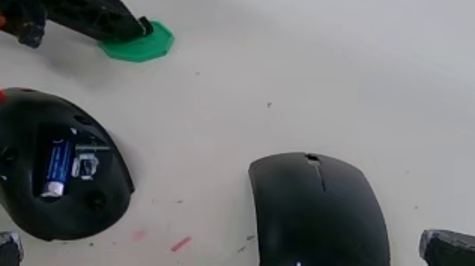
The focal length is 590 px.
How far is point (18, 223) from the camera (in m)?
0.27
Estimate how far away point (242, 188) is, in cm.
29.4
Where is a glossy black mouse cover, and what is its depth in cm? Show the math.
Pixel: (323, 241)
Opposite edges: (261, 260), (388, 252)
Span in the image = √((388 − 261)² + (260 − 252)²) = 127 px
Actual span ≈ 5.3 cm
Distance from the camera = focal length × actual span / span in the image = 590 × 5.3 / 127 = 24.6 cm
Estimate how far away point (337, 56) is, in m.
0.38
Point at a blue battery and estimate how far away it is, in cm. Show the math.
Pixel: (60, 158)
Opposite edges: (52, 197), (64, 140)
Span in the image = √((64 − 52)² + (197 − 140)²) = 58 px
Actual span ≈ 2.7 cm
Distance from the camera = focal length × actual span / span in the image = 590 × 2.7 / 58 = 27.5 cm
